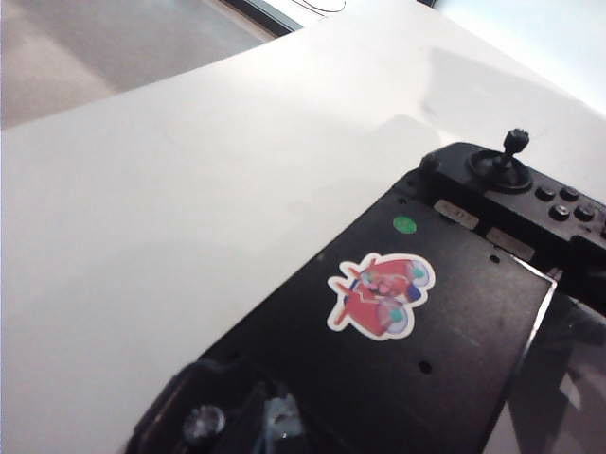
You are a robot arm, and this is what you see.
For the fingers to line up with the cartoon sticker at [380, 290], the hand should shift 3.4 centimeters right.
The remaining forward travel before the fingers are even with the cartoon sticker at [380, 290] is 6.2 centimeters.
